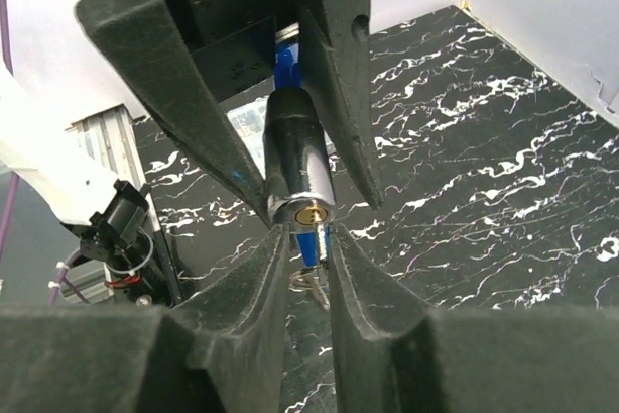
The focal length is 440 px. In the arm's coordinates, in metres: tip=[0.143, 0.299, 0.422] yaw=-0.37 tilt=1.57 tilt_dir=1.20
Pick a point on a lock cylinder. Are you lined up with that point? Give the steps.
Lock cylinder: pixel (296, 161)
Spot straight below the gripper: (307, 231)
Gap right in the picture ≈ -0.003 m
Gap up in the picture ≈ 0.022 m
Picture right, in the arm's axes = (cos(yaw), sin(yaw)) = (cos(-0.37), sin(-0.37)) = (0.932, -0.362)
Picture up, in the arm's axes = (-sin(yaw), cos(yaw)) = (0.362, 0.932)
Move = gap right * picture right + gap up * picture up = -0.003 * (0.932, -0.362) + 0.022 * (0.362, 0.932) = (0.005, 0.022) m
New position = tip + move = (0.143, 0.299) + (0.005, 0.022) = (0.148, 0.321) m
Distance to move = sqrt(0.005^2 + 0.022^2) = 0.023 m
Lined up (within 0.02 m)? 0.023 >= 0.02, so no
